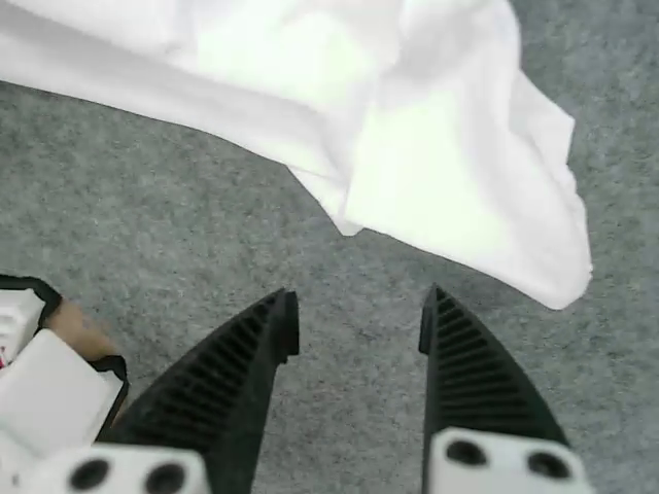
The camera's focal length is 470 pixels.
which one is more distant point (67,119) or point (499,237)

Point (67,119), I'd say.

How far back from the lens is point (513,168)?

Its depth is about 142 millimeters.

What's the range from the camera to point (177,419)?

About 86 millimeters from the camera.

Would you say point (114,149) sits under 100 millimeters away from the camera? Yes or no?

no

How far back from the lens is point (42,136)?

Approximately 183 millimeters.

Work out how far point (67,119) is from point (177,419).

I'd say 143 millimeters.

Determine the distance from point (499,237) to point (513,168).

approx 22 millimeters

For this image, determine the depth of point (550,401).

Depth: 239 millimeters.

